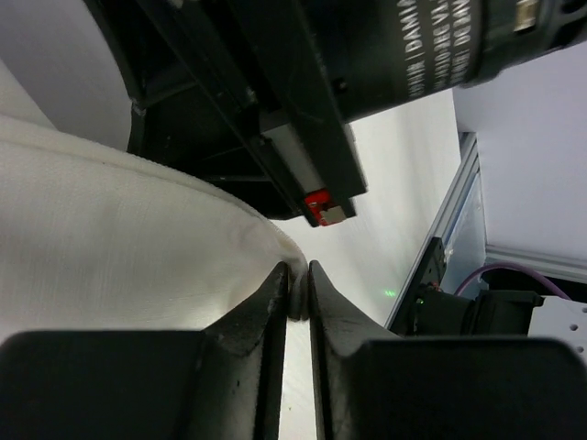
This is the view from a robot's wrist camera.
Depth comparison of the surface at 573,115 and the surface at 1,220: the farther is the surface at 573,115.
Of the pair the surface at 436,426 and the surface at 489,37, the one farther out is the surface at 489,37.
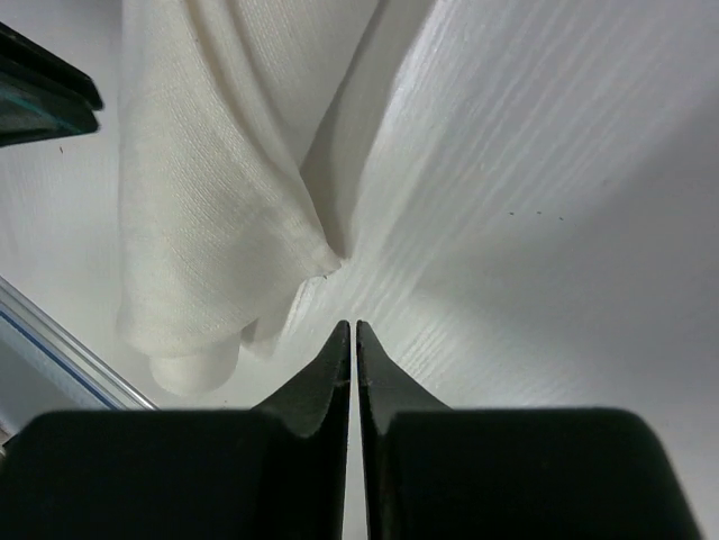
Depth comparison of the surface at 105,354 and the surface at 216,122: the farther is the surface at 105,354.
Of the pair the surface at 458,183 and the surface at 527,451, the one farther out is the surface at 458,183.
